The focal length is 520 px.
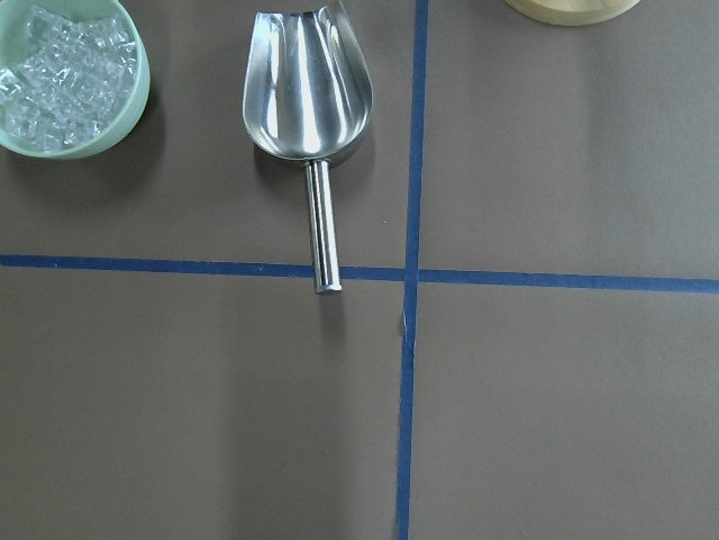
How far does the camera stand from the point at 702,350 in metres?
0.387

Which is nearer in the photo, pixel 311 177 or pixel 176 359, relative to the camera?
pixel 311 177

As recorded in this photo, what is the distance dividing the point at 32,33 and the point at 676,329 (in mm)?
542

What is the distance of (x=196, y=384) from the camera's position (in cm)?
40.8

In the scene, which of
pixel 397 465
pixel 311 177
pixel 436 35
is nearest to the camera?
pixel 311 177

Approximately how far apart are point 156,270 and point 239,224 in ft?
0.251

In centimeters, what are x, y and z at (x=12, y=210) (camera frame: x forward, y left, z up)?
(42.9, 28.8, 4.7)

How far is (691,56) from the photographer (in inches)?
15.99

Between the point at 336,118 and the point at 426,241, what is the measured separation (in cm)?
11.6

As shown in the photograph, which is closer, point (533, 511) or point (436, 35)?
point (533, 511)

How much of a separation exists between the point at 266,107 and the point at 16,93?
0.636ft

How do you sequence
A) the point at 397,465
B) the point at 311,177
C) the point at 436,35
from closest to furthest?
the point at 311,177 → the point at 397,465 → the point at 436,35

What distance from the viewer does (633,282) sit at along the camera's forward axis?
0.394 m

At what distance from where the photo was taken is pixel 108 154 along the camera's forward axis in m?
0.428

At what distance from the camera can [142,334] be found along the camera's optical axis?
0.414 metres

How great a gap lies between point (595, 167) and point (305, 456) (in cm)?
31.6

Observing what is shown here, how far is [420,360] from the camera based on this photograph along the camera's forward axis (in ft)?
1.308

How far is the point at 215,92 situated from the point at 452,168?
0.203 m

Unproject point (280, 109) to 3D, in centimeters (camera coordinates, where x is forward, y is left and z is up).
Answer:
(39.6, 6.1, 12.1)

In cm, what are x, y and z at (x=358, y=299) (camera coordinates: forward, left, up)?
(40.6, 0.2, -2.5)

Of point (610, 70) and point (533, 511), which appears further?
point (610, 70)

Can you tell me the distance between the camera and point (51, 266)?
0.423 meters

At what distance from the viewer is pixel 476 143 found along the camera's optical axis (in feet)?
1.347
